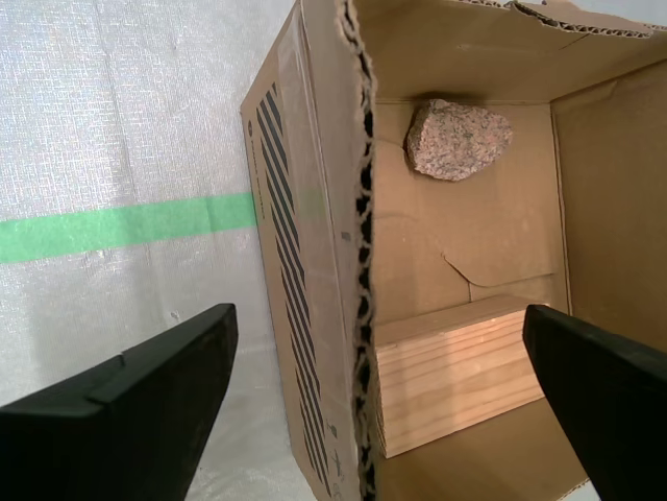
Prompt: Has the point at (110, 170) got more than 3.6 inches of space between it and the camera? (Y/N)
Response: Y

Prompt: Has the point at (640, 91) got more than 8 inches of space between it and the camera? (Y/N)
Response: Y

Prompt: Has the point at (187, 325) got more than 7 inches of space between it and the camera? (Y/N)
Response: N

Prompt: Has the point at (625, 463) got more than 1 inch of space between it and the camera? (Y/N)
Response: Y

Prompt: Has the point at (482, 468) got more than 4 inches of space between it and the camera? (Y/N)
Response: Y

